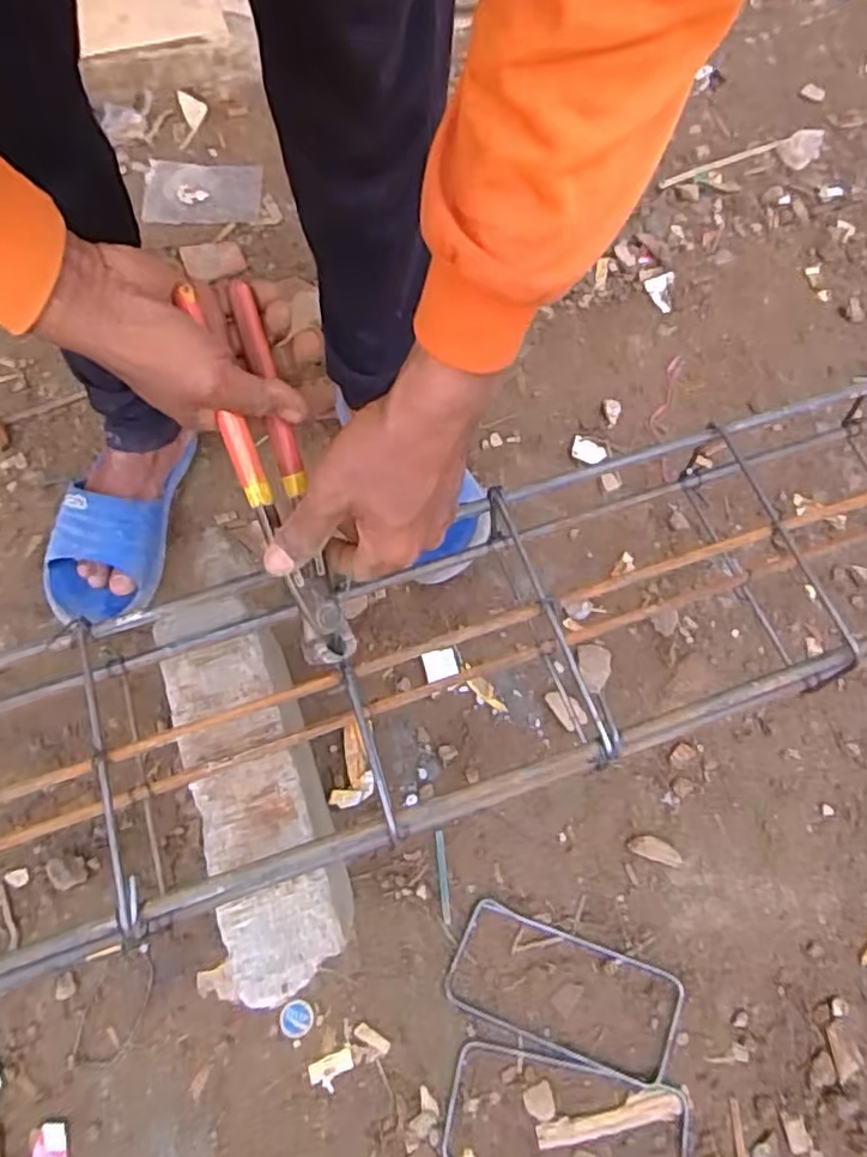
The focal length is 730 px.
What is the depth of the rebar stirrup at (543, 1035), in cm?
64.1
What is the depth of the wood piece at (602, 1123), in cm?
61.1
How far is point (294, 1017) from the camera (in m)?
0.624
